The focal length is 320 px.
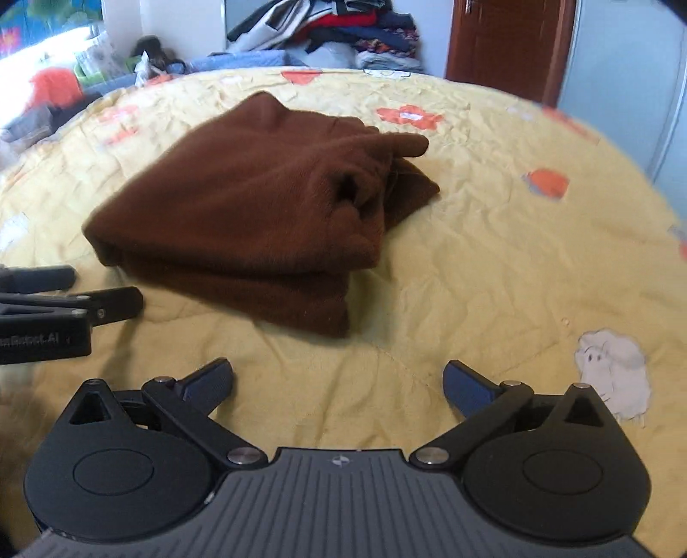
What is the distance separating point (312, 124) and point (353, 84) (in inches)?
10.94

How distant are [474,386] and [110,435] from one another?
0.106m

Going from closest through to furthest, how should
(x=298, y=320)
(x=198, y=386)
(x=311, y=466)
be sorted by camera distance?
(x=311, y=466) → (x=198, y=386) → (x=298, y=320)

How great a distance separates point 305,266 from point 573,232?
217mm

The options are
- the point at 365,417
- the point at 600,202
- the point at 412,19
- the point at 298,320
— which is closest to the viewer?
the point at 365,417

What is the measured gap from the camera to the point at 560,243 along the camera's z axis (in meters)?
0.197

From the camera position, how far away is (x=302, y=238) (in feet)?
0.476

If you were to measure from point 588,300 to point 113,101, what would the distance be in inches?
36.71

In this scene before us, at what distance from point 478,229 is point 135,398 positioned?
0.212m

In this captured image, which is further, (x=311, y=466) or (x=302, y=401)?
(x=302, y=401)

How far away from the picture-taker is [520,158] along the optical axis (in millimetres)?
296

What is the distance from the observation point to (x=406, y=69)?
1.649 meters

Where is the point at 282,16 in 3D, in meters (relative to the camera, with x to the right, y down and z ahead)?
(-0.326, -1.539, 1.302)

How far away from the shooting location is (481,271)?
0.577ft

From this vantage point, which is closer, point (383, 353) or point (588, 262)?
point (383, 353)

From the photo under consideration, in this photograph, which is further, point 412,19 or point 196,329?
point 412,19

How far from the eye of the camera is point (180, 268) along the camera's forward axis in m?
0.168

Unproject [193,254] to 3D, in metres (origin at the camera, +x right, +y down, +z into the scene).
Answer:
(-0.079, -0.018, 0.159)

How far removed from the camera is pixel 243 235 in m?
0.160

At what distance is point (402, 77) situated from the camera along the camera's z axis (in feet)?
1.784

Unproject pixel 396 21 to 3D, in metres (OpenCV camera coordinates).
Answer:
(0.358, -1.684, 1.476)

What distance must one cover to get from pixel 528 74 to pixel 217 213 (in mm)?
2619

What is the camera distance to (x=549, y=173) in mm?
278
